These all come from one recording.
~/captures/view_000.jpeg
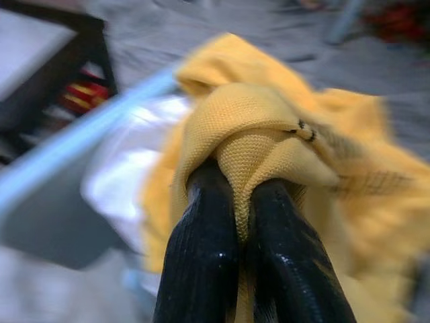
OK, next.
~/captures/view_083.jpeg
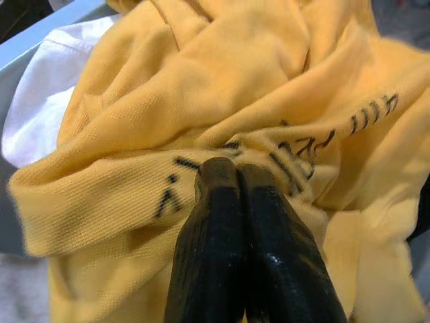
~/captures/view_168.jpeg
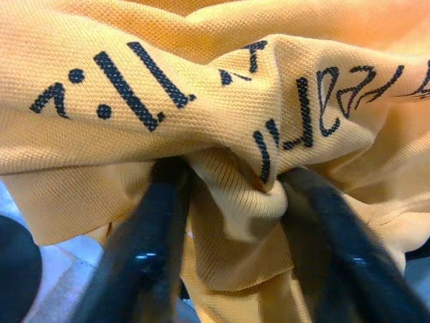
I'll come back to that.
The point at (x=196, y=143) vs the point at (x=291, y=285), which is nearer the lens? The point at (x=196, y=143)
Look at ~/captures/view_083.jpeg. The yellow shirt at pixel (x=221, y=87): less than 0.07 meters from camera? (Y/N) N
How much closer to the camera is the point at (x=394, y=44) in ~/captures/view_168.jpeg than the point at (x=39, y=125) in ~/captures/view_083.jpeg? 0.090 meters
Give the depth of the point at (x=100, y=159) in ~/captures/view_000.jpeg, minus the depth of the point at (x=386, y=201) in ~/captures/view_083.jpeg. 0.091 meters
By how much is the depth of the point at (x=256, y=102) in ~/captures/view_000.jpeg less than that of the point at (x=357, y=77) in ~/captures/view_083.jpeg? 0.074 meters
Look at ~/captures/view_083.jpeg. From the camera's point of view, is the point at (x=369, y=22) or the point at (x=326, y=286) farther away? The point at (x=369, y=22)
